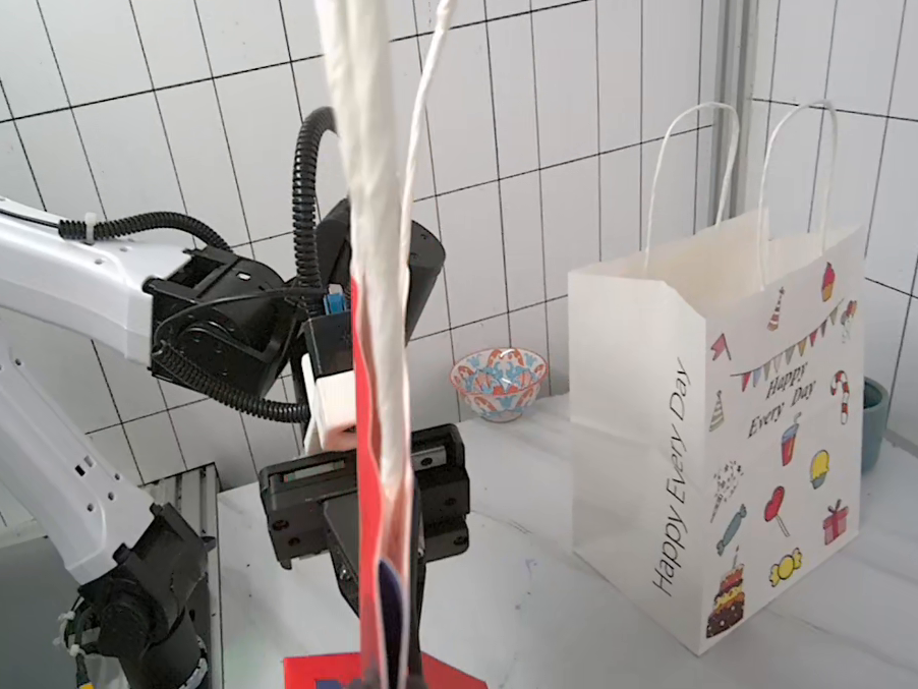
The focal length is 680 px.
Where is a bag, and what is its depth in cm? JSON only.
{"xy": [711, 326], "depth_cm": 43.0}
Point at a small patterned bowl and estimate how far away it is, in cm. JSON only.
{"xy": [495, 377], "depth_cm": 86.3}
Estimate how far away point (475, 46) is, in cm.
74.7
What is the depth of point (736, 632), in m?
0.541
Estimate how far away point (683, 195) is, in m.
0.879
